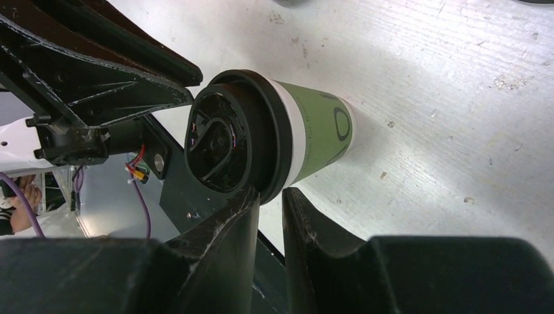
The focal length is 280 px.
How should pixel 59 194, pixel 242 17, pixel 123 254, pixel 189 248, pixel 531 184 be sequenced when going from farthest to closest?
pixel 59 194, pixel 242 17, pixel 531 184, pixel 189 248, pixel 123 254

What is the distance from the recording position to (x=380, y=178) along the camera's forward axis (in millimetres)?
243

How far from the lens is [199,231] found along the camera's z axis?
8.4 centimetres

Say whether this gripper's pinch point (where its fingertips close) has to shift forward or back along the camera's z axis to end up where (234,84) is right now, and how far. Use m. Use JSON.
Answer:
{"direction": "forward", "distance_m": 0.019}

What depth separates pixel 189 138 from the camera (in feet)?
0.634

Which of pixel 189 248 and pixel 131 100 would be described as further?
pixel 131 100

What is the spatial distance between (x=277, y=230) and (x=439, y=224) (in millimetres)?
175

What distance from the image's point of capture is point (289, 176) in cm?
16.9

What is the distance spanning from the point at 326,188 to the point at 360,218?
0.043 meters

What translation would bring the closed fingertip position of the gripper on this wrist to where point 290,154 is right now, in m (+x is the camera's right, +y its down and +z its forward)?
(0.012, -0.020, 0.011)

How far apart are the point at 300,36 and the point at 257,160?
0.171 m

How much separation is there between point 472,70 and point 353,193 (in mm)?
132

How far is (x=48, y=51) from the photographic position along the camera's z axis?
160mm

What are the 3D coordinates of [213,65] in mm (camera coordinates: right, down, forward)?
(-78, -117, 364)

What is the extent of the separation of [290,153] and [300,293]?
0.091 m

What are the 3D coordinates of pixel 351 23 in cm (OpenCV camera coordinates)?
(6.4, -11.2, 23.8)

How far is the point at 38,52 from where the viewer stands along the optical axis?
6.23 inches

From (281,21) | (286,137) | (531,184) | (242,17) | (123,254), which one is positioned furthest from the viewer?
(242,17)

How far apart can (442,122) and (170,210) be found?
1.435ft

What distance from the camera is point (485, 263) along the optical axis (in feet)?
0.104

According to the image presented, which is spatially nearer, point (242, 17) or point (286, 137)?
point (286, 137)

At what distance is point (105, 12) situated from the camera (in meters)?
0.187

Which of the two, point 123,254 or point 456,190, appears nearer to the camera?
point 123,254

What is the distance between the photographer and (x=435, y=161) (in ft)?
0.696

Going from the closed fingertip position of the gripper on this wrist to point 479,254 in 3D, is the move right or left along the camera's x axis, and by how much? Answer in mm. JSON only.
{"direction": "right", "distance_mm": 27}

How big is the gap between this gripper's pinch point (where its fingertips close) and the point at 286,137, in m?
0.031

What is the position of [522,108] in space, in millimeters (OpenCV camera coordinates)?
(155, -30, 175)
